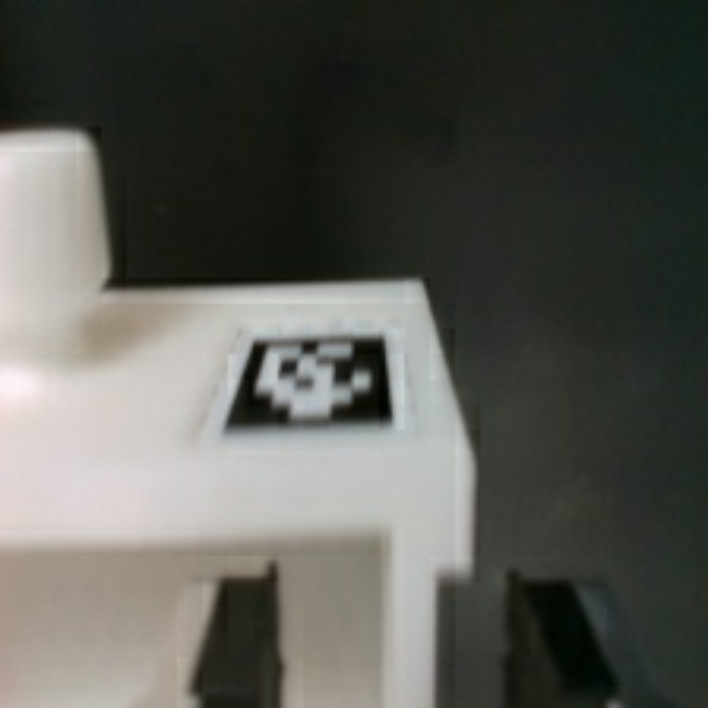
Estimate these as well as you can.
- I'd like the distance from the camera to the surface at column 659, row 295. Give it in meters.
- 0.145m.
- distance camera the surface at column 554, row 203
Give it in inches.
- 5.5in.
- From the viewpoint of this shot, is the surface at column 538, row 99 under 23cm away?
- Yes.
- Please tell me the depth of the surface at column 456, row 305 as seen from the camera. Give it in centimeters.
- 14.6cm.
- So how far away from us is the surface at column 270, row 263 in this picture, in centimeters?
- 14.2cm.
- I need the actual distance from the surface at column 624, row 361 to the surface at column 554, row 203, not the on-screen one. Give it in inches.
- 1.4in.
